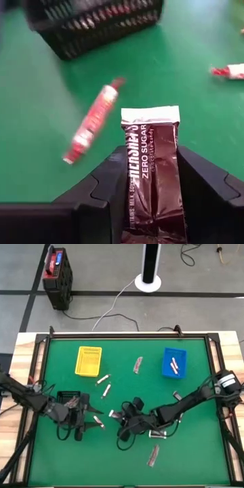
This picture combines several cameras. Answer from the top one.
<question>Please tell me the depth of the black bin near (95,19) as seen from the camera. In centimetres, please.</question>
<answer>22.6 centimetres</answer>
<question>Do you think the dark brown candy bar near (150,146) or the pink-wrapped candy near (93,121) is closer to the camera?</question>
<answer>the dark brown candy bar</answer>
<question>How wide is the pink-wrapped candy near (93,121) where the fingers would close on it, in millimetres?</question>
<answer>18 millimetres</answer>
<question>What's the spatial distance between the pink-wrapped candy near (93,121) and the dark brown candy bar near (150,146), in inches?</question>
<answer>3.8 inches</answer>
